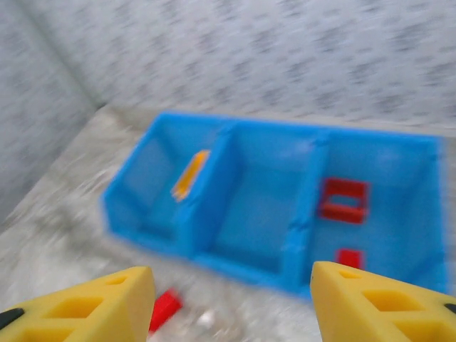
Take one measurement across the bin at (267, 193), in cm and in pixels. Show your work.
Actual size ≈ 23.7 cm
Edges: (271, 285), (286, 124)
Apparent size = √((286 - 271)² + (285 - 124)²) = 162 px
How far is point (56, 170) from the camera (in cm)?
67.6
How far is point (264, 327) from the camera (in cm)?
37.7
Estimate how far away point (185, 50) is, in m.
0.586
